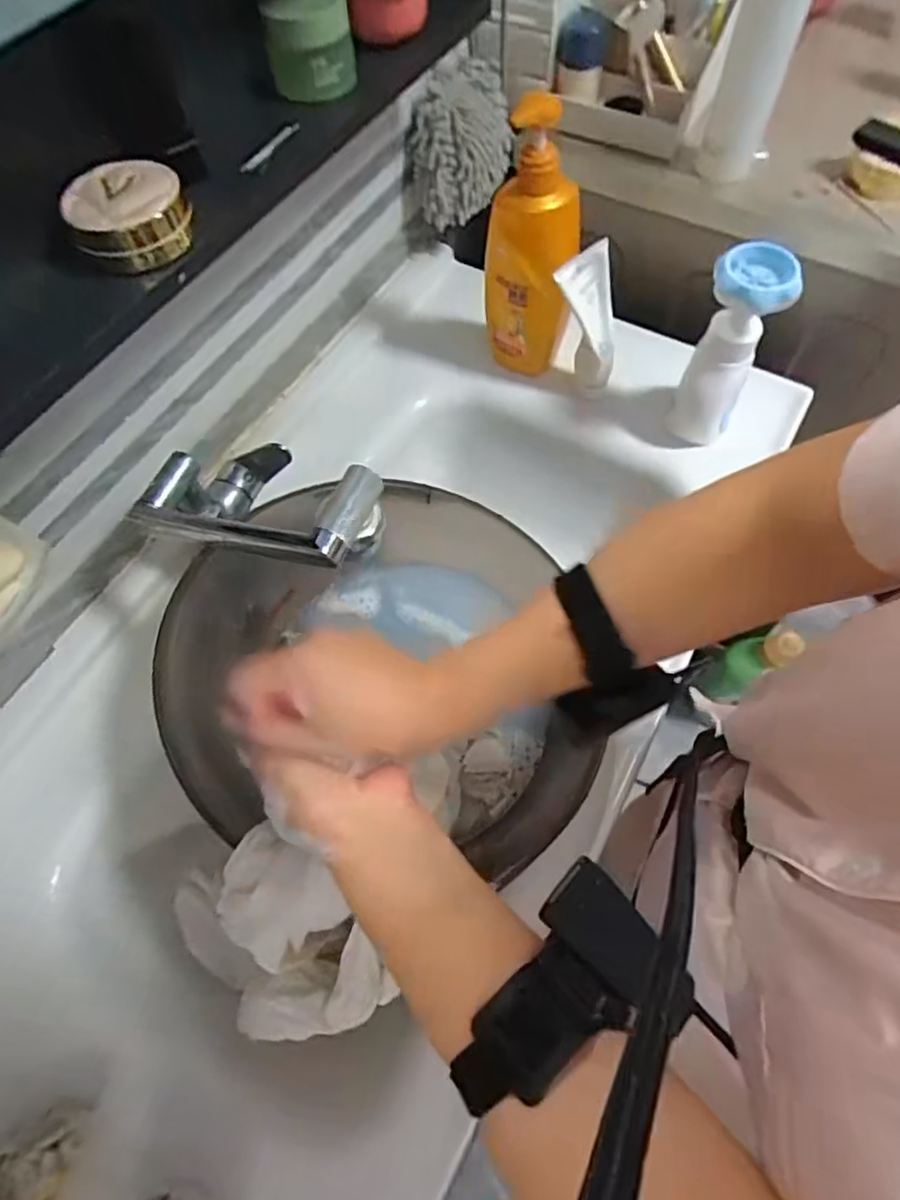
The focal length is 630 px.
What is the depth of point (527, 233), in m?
0.60
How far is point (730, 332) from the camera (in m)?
0.58
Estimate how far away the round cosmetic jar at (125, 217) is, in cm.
39.2
